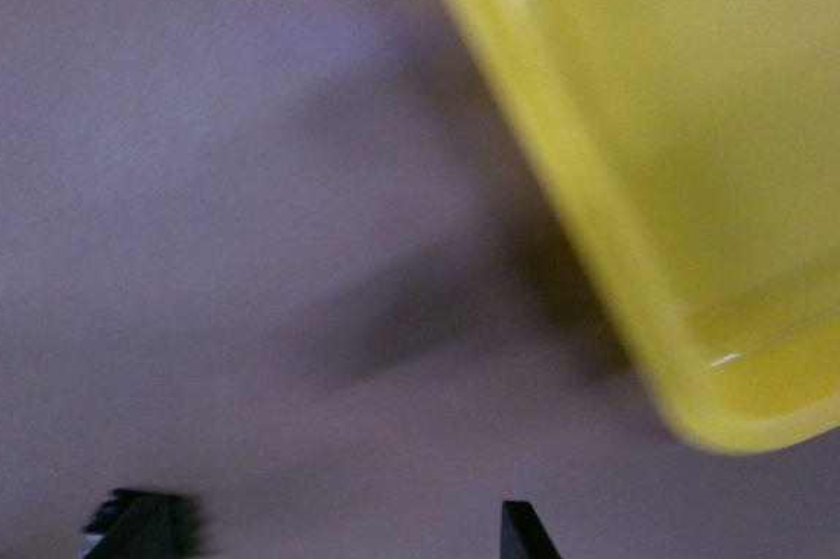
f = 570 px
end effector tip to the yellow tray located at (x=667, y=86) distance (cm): 17
